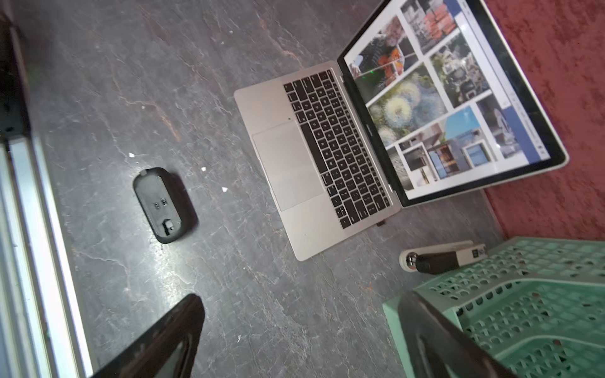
tool tip to the wireless mouse receiver near (x=380, y=224), distance please
Use centimetres.
32.8 cm
From the wrist camera view, is the white-and-black gadget near (x=441, y=257) on the gripper's left side?
No
Is the gripper going to be short of the white-and-black gadget near (x=441, y=257) even after moving 10 cm in the direction it points?
Yes
